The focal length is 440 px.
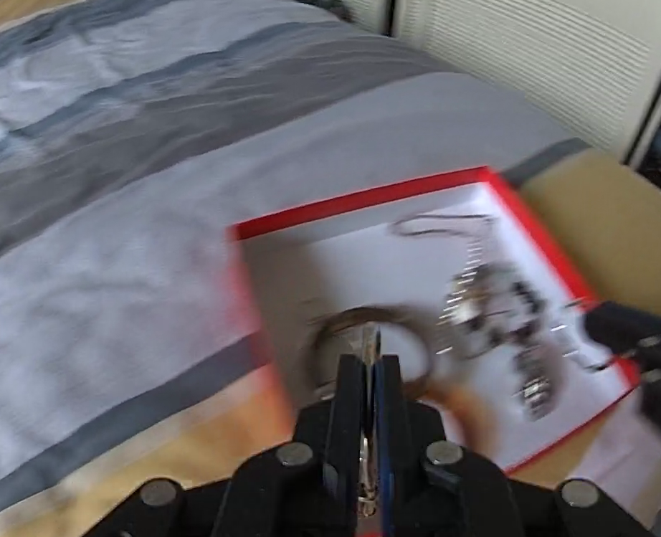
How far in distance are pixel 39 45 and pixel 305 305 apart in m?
0.815

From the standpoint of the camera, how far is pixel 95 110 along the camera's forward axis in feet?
1.508

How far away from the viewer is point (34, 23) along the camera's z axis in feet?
2.513

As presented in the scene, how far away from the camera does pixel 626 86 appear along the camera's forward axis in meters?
0.819

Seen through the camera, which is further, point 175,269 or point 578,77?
point 578,77

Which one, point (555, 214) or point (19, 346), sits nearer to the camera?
point (19, 346)

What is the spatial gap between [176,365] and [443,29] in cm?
131.7

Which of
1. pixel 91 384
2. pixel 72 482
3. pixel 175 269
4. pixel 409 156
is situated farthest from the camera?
pixel 409 156

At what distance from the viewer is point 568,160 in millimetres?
406

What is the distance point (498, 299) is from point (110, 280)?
0.281m

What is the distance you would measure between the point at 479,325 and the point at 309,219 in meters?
0.138

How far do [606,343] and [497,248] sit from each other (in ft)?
0.496

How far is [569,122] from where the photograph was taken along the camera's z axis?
3.319ft

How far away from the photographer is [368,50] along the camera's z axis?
0.552 metres

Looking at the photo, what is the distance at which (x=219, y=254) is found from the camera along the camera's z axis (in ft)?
1.032

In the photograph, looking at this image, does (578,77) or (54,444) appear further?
(578,77)

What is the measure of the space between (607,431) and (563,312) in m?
0.093

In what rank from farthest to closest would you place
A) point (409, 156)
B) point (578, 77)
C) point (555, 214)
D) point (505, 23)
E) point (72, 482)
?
point (505, 23), point (578, 77), point (409, 156), point (555, 214), point (72, 482)

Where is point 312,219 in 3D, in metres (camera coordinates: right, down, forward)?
(-0.013, -0.034, 0.306)

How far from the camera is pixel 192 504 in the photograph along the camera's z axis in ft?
0.228

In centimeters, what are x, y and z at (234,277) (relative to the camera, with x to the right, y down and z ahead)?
(-6.8, 0.6, 30.4)

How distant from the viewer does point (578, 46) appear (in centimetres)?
86.9

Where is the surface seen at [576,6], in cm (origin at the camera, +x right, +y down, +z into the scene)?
(59.1, -64.4, 81.7)
